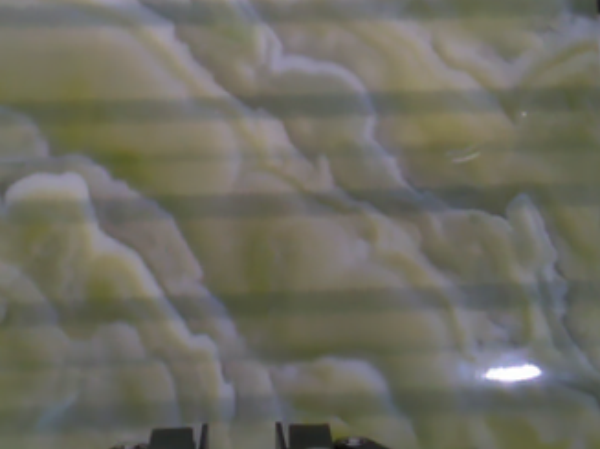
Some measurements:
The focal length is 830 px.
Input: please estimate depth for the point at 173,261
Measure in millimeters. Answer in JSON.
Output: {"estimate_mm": 325}
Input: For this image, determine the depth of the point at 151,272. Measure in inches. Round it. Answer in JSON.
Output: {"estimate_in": 13}
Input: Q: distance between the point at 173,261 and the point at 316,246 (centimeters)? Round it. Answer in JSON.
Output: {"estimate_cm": 6}
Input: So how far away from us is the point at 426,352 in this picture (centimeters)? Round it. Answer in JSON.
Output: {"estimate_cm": 33}
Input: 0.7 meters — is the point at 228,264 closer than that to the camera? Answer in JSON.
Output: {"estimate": true}
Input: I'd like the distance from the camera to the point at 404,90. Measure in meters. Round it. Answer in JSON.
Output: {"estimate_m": 0.34}
